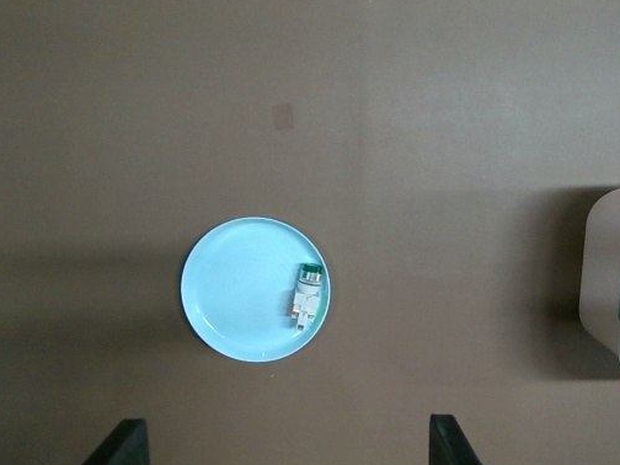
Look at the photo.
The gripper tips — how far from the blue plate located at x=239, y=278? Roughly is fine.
around 45 cm

